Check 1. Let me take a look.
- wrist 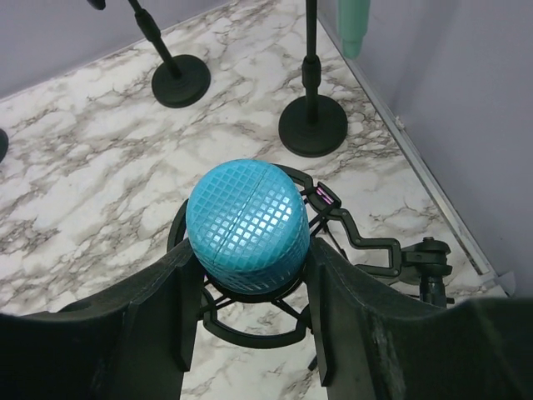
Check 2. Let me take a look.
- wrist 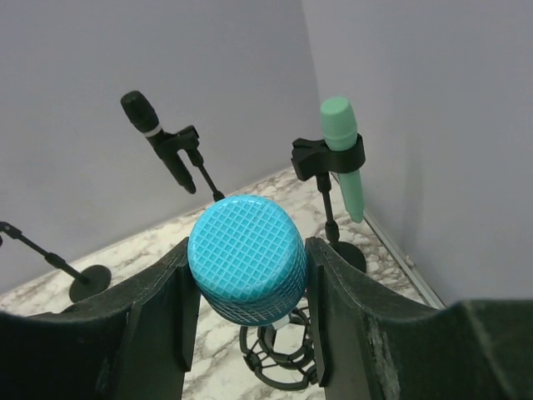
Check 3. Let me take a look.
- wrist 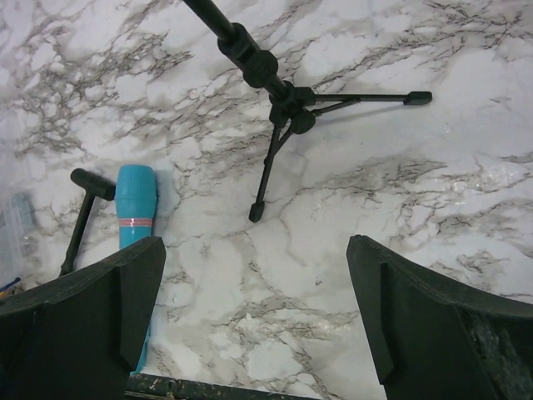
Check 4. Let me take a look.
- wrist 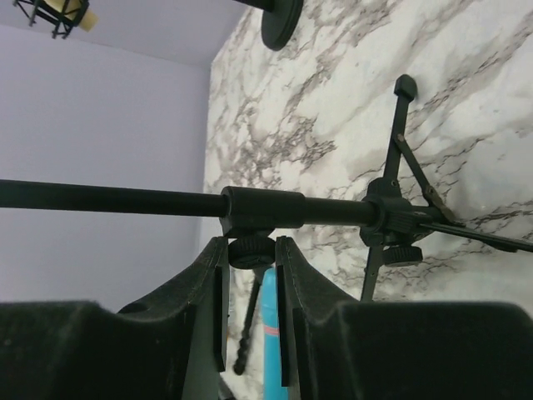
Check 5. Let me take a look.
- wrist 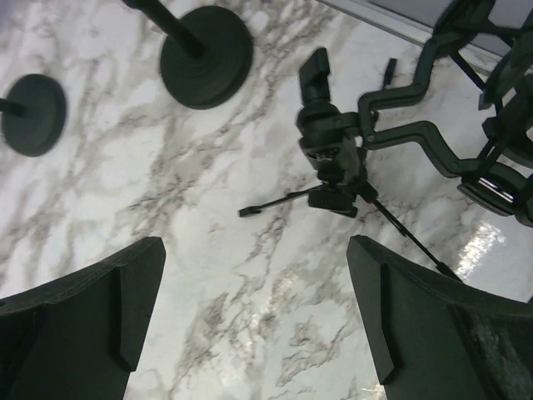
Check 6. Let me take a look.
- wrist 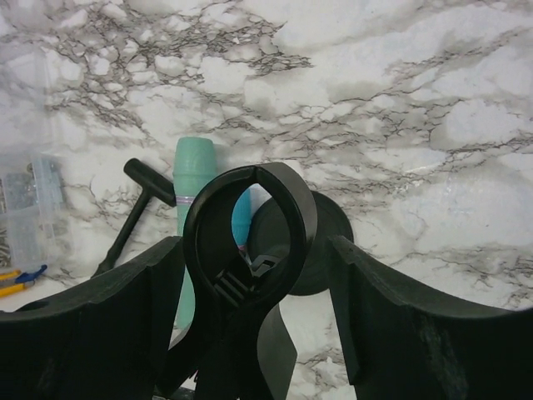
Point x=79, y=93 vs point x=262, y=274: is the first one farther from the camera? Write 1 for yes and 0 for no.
1
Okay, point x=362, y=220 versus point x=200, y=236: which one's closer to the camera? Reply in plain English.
The closer one is point x=200, y=236.
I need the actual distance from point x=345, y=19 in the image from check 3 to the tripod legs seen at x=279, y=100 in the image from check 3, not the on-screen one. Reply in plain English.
Looks like 14.3 centimeters.
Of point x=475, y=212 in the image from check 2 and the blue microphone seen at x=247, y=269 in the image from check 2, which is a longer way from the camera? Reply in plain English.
Point x=475, y=212 in the image from check 2, it's more distant.
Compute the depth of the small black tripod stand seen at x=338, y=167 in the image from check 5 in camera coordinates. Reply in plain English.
Roughly 20.7 centimeters from the viewpoint.
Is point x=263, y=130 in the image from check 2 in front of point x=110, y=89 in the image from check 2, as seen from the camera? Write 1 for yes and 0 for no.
0
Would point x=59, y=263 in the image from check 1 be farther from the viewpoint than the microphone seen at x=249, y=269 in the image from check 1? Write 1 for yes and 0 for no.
1
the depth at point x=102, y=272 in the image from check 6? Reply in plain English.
Estimated at 37.6 centimeters.
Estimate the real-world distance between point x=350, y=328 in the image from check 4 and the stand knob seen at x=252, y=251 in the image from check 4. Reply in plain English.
About 10.2 centimeters.
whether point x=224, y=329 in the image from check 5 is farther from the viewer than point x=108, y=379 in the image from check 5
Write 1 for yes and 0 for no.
1
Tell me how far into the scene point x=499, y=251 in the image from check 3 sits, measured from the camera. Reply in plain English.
About 25.9 centimeters from the camera.
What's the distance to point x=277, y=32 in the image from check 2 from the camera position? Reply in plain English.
Close to 68.4 centimeters.
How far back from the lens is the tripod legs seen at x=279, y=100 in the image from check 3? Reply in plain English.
I'd estimate 25.6 centimeters.
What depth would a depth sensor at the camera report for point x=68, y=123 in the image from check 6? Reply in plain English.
Roughly 40.5 centimeters from the viewpoint.
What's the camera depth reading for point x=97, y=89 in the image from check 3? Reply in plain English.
Maybe 45.4 centimeters.
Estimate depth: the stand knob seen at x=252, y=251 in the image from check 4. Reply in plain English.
I'd say 13.7 centimeters.
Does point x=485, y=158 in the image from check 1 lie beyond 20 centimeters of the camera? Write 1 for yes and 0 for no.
1
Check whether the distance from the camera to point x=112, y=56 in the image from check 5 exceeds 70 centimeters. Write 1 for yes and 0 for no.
0
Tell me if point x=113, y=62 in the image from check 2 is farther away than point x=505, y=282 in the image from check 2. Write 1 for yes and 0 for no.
1
